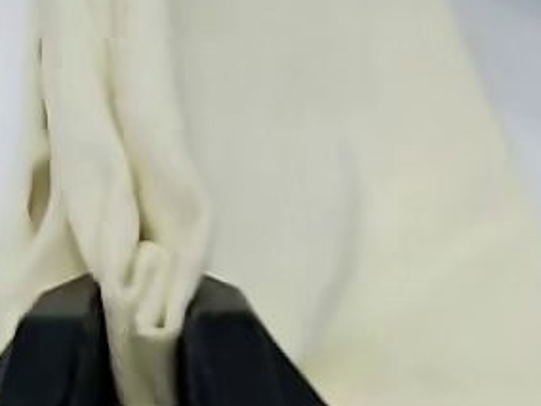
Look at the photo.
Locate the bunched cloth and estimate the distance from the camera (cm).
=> (147, 269), 8.2cm
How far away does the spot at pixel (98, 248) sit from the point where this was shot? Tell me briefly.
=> From the viewpoint of this photo, the spot at pixel (98, 248) is 8.9cm away.
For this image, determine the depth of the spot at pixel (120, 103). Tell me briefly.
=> From the lens, the spot at pixel (120, 103) is about 12.0cm away.
